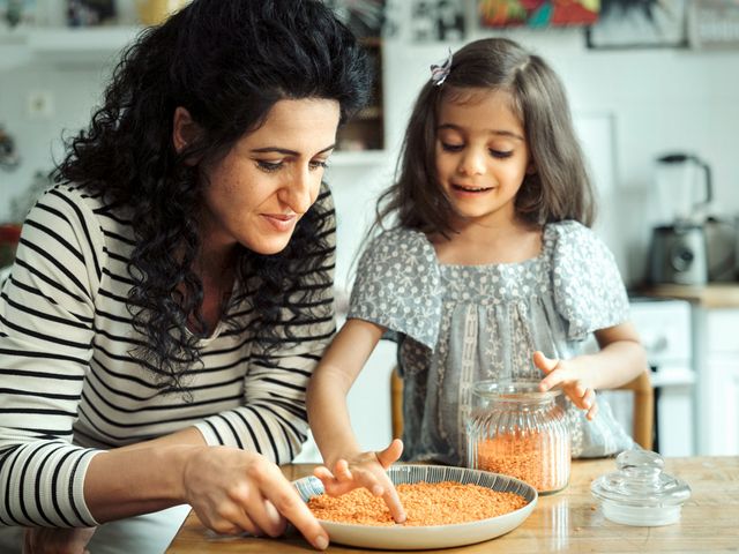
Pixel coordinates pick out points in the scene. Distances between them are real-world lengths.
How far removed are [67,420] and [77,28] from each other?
2552 millimetres

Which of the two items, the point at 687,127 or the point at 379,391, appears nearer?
the point at 379,391

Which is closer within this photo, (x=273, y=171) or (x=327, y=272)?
(x=273, y=171)

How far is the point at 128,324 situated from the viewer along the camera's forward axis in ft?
4.38

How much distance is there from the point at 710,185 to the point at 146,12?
2071 millimetres

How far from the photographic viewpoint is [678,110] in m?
3.66

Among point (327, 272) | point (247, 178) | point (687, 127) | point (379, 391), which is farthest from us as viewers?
point (687, 127)

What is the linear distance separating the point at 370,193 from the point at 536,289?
7.11ft

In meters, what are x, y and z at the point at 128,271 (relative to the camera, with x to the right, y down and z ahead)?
(-0.32, -0.01, 1.30)

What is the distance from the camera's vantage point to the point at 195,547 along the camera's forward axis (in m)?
0.99

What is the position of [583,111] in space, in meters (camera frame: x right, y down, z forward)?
(0.78, -0.60, 3.61)

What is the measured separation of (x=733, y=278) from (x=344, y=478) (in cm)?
285

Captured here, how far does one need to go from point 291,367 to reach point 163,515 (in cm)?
28

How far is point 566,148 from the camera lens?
1.55m

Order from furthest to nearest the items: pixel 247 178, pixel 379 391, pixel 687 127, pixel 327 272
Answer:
pixel 687 127, pixel 379 391, pixel 327 272, pixel 247 178

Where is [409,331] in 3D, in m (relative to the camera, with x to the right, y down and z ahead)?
(0.06, 0.08, 1.44)

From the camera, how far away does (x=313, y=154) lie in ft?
4.05

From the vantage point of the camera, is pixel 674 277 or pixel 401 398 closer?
pixel 401 398

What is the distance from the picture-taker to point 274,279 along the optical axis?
1.40 metres

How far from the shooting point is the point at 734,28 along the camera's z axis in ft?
11.8

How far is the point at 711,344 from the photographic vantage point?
307 cm

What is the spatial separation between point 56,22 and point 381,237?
245cm

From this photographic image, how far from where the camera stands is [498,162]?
1458 millimetres
